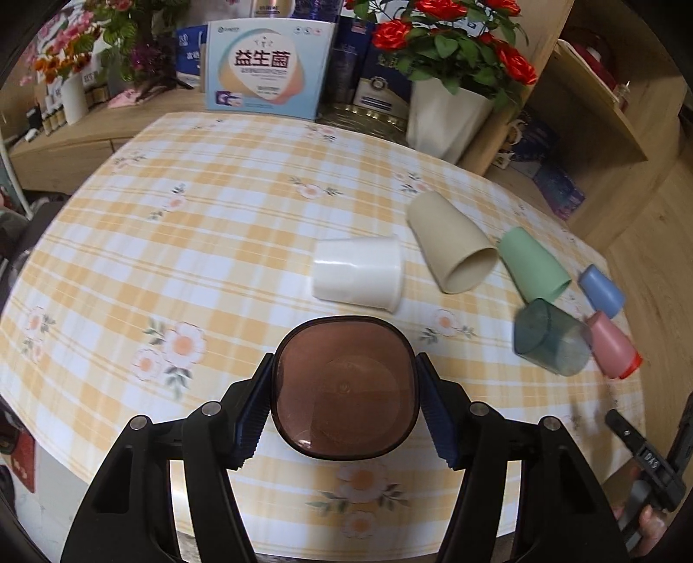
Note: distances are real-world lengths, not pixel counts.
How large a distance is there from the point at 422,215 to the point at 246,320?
20.8 centimetres

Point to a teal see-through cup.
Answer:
[550,340]

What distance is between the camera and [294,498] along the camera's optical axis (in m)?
0.142

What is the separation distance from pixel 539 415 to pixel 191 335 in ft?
1.177

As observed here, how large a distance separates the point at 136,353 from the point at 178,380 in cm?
4.8

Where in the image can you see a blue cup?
[602, 290]

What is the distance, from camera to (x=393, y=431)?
0.288 ft

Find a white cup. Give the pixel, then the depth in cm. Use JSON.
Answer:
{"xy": [357, 273], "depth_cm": 19.8}

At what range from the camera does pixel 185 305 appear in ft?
0.655

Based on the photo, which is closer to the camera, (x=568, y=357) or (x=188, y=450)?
(x=188, y=450)

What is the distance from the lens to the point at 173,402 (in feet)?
0.514

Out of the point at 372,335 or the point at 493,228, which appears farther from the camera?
the point at 493,228

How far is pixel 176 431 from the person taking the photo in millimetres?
61

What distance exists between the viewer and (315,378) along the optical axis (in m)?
0.095

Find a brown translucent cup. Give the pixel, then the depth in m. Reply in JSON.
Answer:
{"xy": [344, 386], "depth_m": 0.094}

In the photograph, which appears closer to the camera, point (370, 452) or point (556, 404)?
point (370, 452)

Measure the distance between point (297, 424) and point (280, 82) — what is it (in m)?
0.602

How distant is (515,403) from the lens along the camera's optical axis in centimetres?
21.7

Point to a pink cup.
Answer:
(611, 344)

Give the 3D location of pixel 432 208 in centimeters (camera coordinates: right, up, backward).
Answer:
(9.6, 8.7, -27.0)

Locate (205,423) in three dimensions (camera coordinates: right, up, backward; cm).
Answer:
(-4.1, -4.0, -6.3)

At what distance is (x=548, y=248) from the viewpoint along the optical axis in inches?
16.12

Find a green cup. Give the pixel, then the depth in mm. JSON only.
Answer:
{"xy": [535, 266], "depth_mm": 269}
